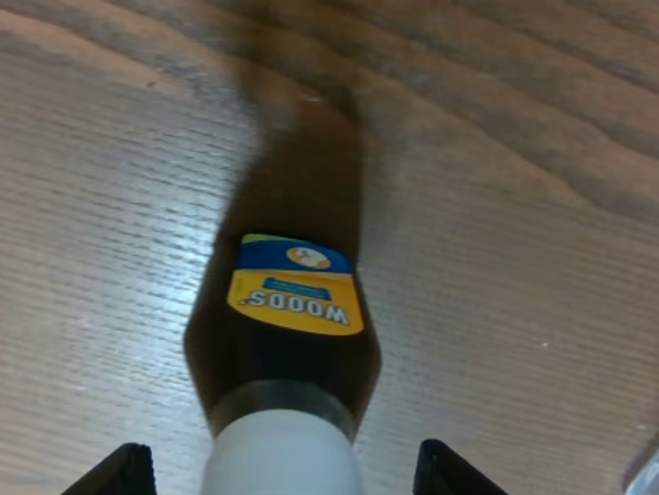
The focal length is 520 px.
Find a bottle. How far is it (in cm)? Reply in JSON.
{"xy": [283, 348], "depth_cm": 11.3}
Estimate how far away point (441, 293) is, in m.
0.193
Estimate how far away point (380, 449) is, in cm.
22.7
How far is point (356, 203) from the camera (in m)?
0.178
